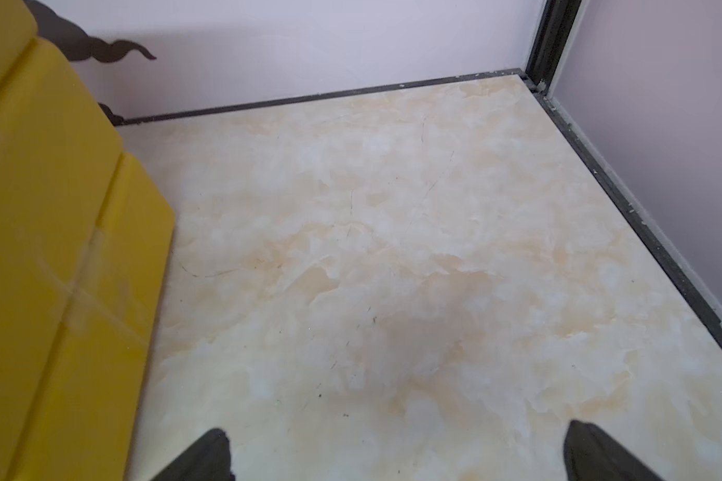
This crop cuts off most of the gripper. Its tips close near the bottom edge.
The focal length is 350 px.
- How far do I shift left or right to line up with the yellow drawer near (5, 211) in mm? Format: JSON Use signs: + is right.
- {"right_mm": -180}
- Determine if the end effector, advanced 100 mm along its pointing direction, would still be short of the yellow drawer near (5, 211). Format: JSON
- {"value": false}
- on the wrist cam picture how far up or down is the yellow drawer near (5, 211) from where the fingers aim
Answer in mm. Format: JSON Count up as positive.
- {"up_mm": 30}
